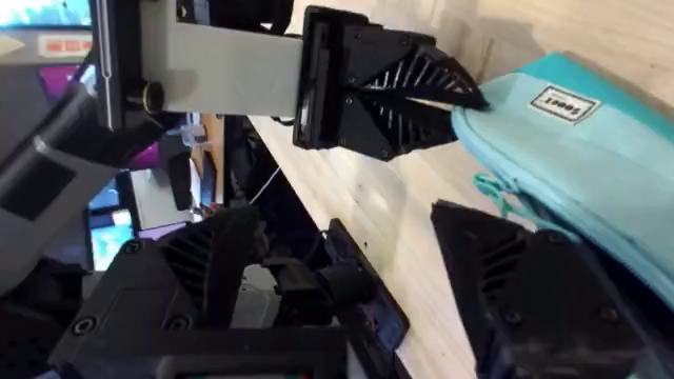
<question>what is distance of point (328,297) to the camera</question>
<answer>49.0 centimetres</answer>
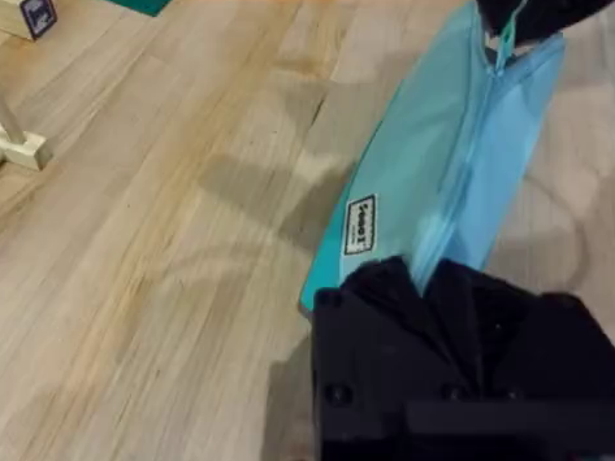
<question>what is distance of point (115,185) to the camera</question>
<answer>28.8 centimetres</answer>
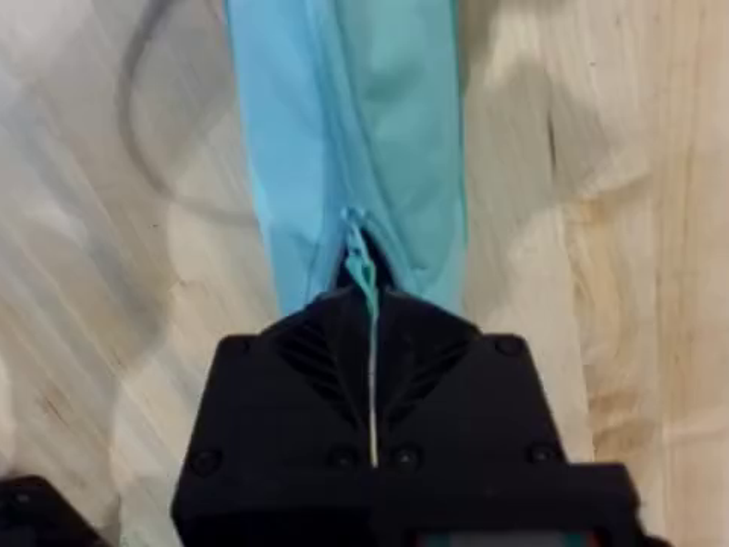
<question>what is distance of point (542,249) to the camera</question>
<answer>30.1 centimetres</answer>
